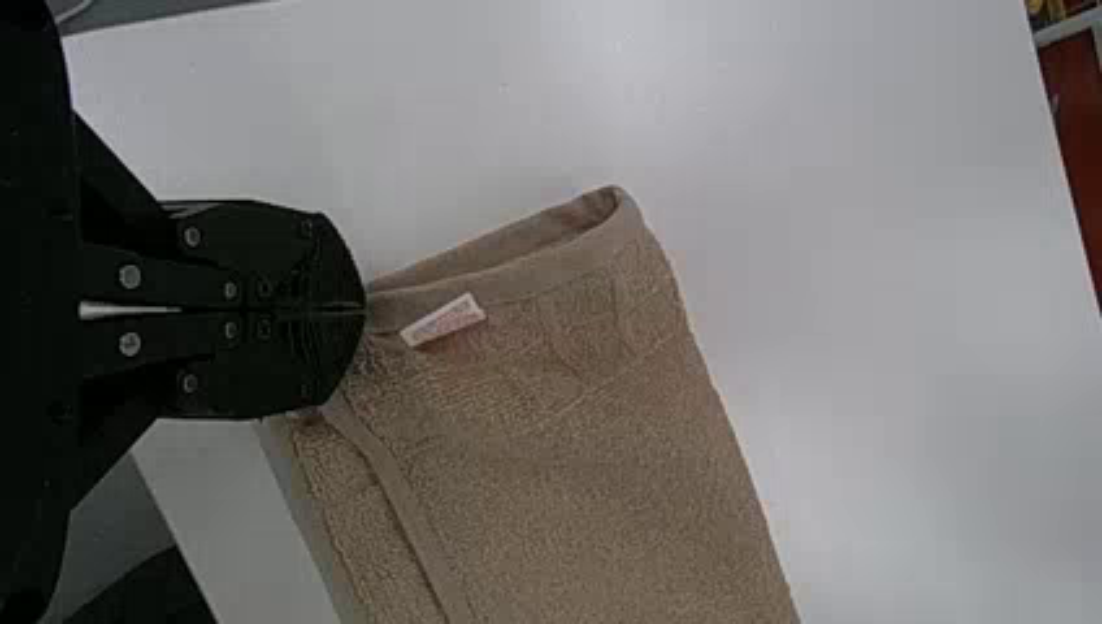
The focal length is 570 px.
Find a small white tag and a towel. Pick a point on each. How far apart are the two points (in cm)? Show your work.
Small white tag: at (443, 321), depth ≈ 20.0 cm
Towel: at (560, 440), depth ≈ 23.2 cm
Offset in the image plane ≈ 6.5 cm
Depth offset = 23.2 - 20.0 = 3.2 cm
Total distance = √(offset in the image plane² + depth offset²) = √(6.5² + 3.2²) = 7.2 cm
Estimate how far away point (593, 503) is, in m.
0.243
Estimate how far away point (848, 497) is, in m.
0.305
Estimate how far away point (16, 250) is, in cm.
8.1
